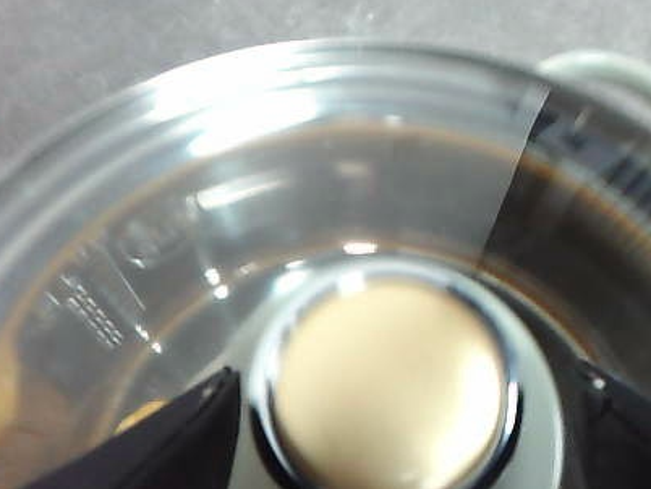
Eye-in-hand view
**i need the depth for point (603, 136)**
21.4cm.

**whats closer to the camera point (585, 109) or point (404, 306)**
Point (404, 306).

**ok so point (102, 433) and point (382, 457), which one is further away from the camera in this shot**
Point (102, 433).

**For my depth test, please say which of point (34, 363) and point (481, 25) is the farther object.**
Point (481, 25).

